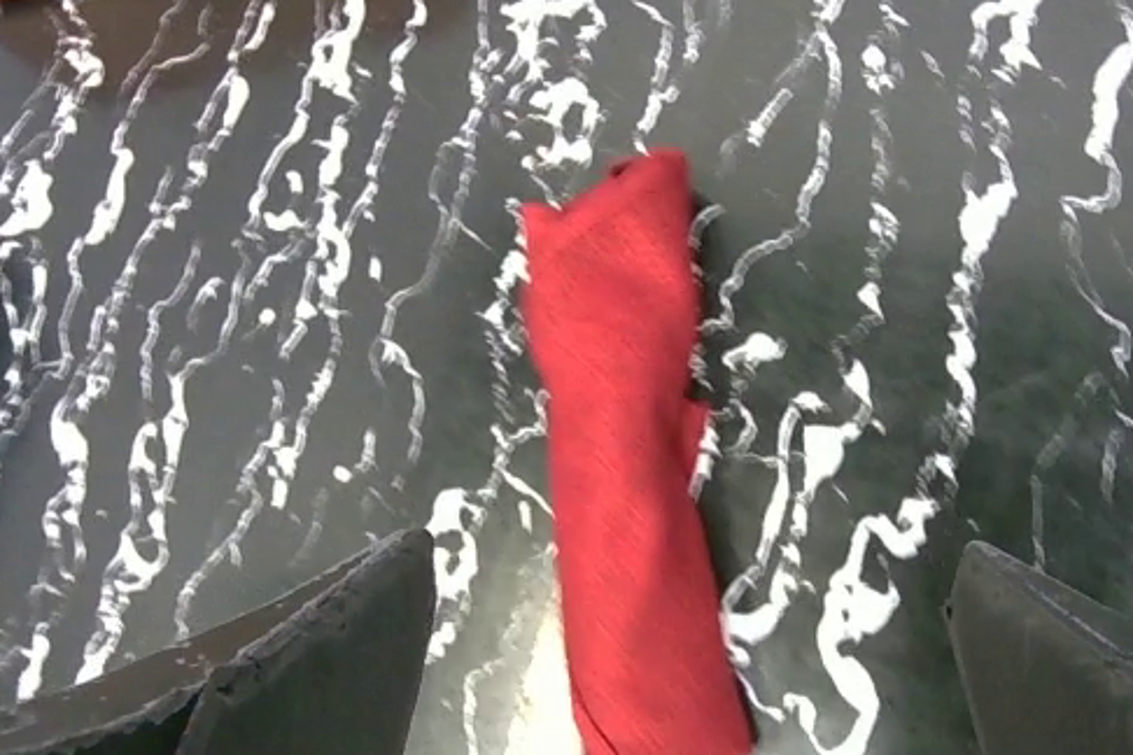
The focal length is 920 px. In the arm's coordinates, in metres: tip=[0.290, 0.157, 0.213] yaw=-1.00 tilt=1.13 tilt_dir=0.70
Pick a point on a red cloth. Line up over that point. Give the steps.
Red cloth: pixel (614, 290)
Spot straight below the gripper: (829, 625)
Offset right in the image ≈ -0.069 m
Offset up in the image ≈ 0.120 m
Image right, in the arm's axes = (cos(yaw), sin(yaw)) = (cos(-1.00), sin(-1.00)) = (0.540, -0.841)
Image up, in the arm's axes = (-sin(yaw), cos(yaw)) = (0.841, 0.540)
Move = offset right * image right + offset up * image up = -0.069 * (0.540, -0.841) + 0.120 * (0.841, 0.540) = (0.064, 0.123) m
Target = tip + move = (0.290, 0.157) + (0.064, 0.123) = (0.354, 0.280) m
Distance to move = sqrt(0.064^2 + 0.123^2) = 0.139 m
Lined up already (within 0.02 m)? 0.139 >= 0.02, so no
